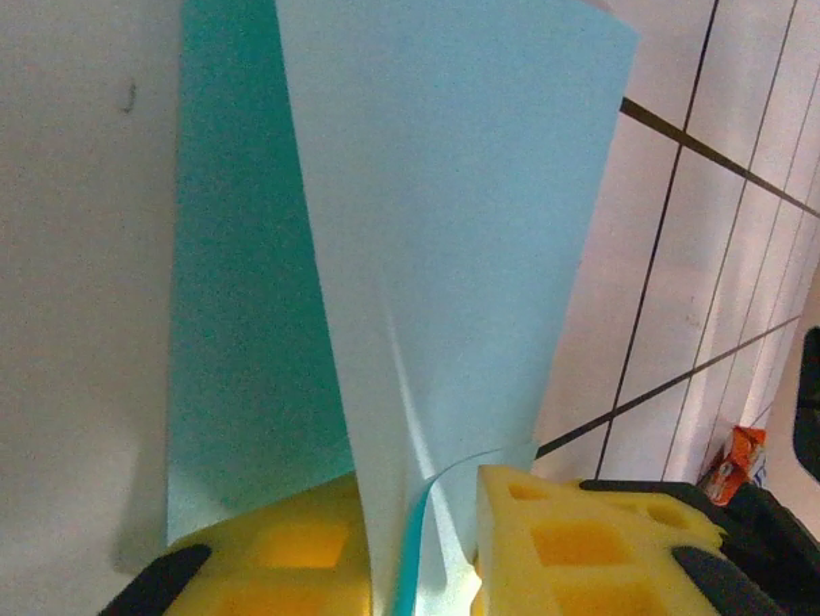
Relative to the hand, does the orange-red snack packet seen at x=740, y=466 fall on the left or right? right
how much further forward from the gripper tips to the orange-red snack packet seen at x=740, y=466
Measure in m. 0.217
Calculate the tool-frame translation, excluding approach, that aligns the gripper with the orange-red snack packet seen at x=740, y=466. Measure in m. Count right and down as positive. 0.218, 0.206
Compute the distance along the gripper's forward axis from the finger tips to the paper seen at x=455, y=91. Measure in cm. 2.7
